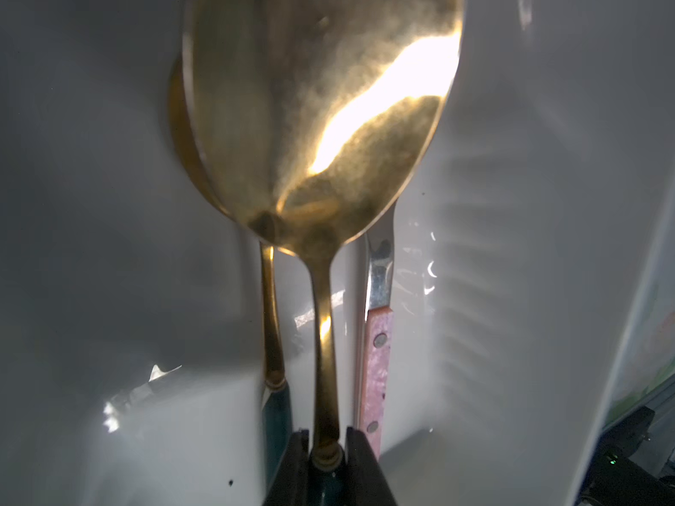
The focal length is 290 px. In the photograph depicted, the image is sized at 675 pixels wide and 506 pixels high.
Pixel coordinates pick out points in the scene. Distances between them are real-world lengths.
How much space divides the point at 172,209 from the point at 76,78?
0.105ft

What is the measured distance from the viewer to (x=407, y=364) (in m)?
0.144

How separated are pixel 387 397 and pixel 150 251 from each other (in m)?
0.124

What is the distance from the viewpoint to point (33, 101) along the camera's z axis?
0.203 feet

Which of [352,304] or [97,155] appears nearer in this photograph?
[97,155]

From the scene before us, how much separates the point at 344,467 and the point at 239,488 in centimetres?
7.9

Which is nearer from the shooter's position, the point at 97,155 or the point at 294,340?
the point at 97,155

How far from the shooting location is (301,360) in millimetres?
116

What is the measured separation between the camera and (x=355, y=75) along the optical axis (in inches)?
2.73

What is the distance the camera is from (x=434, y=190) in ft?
0.377

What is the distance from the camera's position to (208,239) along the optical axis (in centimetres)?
8.6

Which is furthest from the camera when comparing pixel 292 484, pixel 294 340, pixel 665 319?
pixel 665 319

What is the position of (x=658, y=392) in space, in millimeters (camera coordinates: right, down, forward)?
(403, 164, 366)

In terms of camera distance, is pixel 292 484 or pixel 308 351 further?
pixel 308 351

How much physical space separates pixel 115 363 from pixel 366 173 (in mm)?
93

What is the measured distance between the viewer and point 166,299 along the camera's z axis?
0.086m

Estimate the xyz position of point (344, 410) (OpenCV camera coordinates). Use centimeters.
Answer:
(0.3, 7.1, 13.7)

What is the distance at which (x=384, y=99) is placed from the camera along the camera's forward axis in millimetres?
73

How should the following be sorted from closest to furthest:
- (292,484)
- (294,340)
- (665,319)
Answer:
(292,484) < (294,340) < (665,319)

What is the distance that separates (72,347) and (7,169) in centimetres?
4.6

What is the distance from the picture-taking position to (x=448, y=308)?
14.1cm

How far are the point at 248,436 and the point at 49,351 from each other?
0.246ft

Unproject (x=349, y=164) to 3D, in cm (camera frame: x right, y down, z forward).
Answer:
(0.3, -2.1, 7.5)
